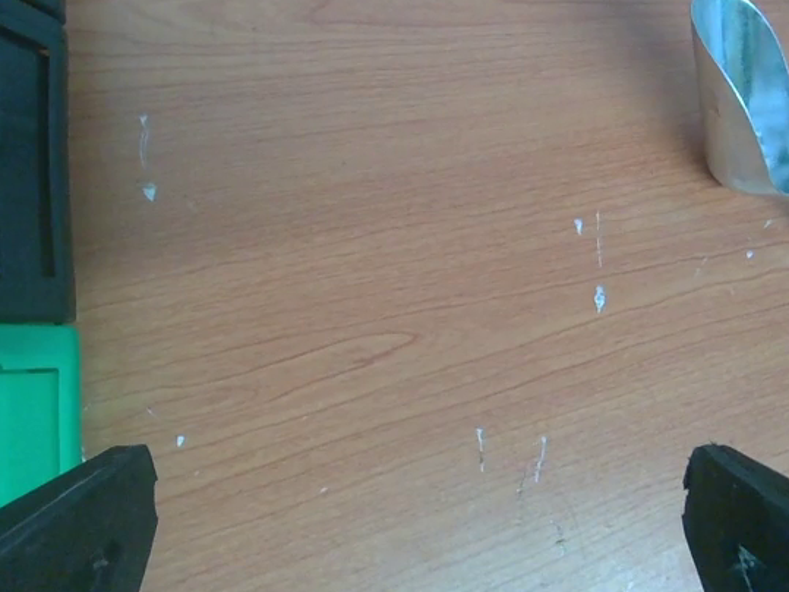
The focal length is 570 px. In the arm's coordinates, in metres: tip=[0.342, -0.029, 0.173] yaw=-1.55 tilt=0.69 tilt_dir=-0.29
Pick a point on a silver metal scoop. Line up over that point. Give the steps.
Silver metal scoop: at (741, 151)
Spot straight below the gripper: (330, 435)
Gap right in the image ≈ 0.196 m
Gap up in the image ≈ 0.135 m
Image right, in the arm's axes = (cos(yaw), sin(yaw)) = (cos(-1.55), sin(-1.55)) = (0.021, -1.000)
Image up, in the arm's axes = (-sin(yaw), cos(yaw)) = (1.000, 0.021)
Move = gap right · image right + gap up · image up = 0.196 · (0.021, -1.000) + 0.135 · (1.000, 0.021) = (0.139, -0.193) m
Goal = tip + move = (0.342, -0.029) + (0.139, -0.193) = (0.481, -0.222) m
Length of the move = √(0.139² + (-0.193)²) = 0.238 m
Lined up before the move (within 0.02 m)? 0.238 ≥ 0.02, so no
